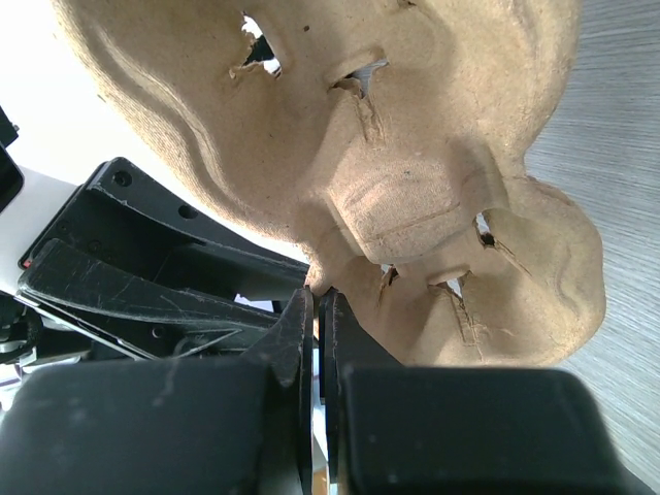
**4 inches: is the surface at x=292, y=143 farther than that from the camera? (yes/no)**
Yes.

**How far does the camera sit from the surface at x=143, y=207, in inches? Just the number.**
7

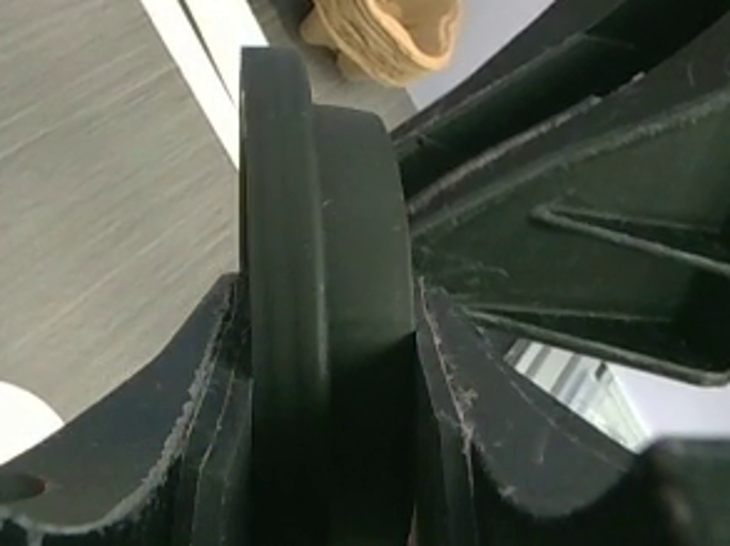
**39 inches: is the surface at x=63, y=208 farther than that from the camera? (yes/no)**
No.

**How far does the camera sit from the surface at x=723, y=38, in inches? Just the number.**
7

